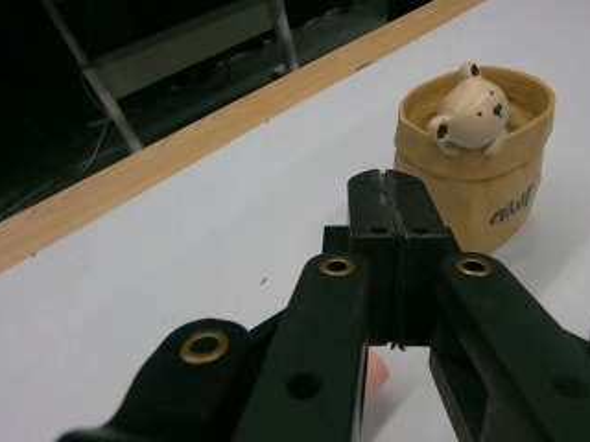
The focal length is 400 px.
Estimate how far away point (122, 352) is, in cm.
20.9
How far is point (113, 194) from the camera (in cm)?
33.8
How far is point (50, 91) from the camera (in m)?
1.240
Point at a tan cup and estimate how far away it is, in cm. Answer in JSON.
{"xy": [482, 188], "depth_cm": 18.2}
